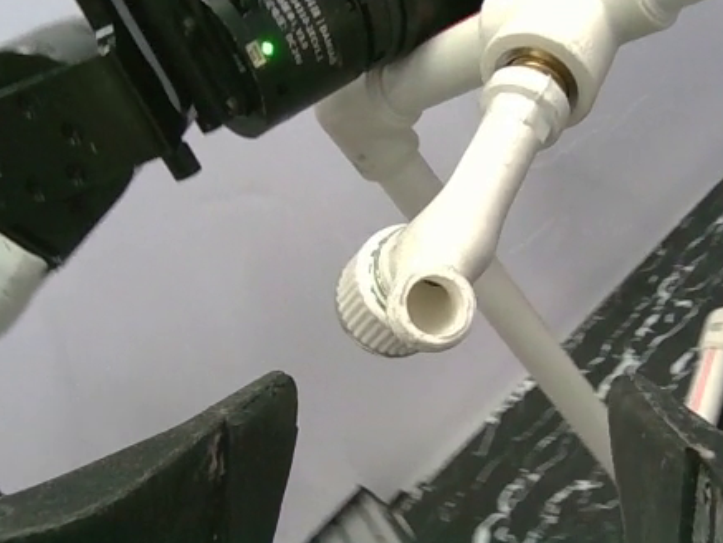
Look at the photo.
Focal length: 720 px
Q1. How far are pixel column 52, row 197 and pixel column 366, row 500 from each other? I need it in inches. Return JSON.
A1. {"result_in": 22.9}

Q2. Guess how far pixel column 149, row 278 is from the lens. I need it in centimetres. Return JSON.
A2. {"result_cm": 65.6}

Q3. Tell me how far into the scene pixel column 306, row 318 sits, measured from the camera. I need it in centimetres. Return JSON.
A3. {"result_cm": 70.9}

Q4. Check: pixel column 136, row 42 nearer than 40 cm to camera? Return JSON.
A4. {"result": true}

